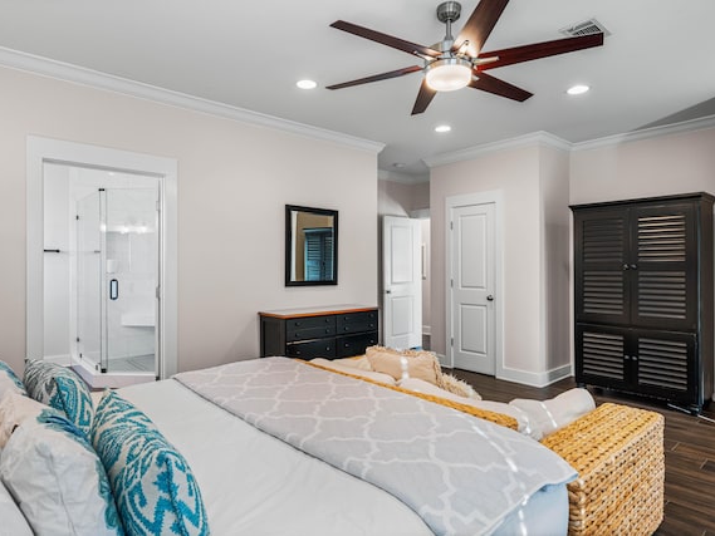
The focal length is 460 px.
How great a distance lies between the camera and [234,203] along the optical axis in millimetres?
3962

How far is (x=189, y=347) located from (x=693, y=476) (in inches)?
138

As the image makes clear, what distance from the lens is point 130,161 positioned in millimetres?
3393

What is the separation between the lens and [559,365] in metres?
5.07

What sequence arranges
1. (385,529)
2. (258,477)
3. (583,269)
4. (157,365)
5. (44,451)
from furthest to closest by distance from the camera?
(583,269)
(157,365)
(258,477)
(385,529)
(44,451)

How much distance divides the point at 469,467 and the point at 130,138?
3.30m

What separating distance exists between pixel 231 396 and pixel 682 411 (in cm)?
391

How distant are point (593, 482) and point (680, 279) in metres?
3.18

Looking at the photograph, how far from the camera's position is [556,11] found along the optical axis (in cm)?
243

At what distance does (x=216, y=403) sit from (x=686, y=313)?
388cm

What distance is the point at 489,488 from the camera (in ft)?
4.09

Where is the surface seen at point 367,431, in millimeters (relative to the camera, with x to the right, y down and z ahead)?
(34, 550, 1539)

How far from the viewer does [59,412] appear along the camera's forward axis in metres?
1.31

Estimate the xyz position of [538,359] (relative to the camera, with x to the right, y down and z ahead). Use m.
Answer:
(1.88, 0.95, 4.76)

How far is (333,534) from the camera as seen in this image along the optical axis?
106cm

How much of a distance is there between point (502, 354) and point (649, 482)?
10.6 feet

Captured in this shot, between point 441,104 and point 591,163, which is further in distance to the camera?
point 591,163

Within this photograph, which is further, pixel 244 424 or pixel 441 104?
pixel 441 104

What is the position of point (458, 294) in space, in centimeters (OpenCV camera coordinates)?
(121, 32, 551)

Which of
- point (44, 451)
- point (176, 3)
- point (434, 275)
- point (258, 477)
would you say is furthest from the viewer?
point (434, 275)

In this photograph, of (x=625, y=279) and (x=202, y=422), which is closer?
(x=202, y=422)

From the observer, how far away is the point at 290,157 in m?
4.35

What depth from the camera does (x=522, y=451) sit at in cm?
140
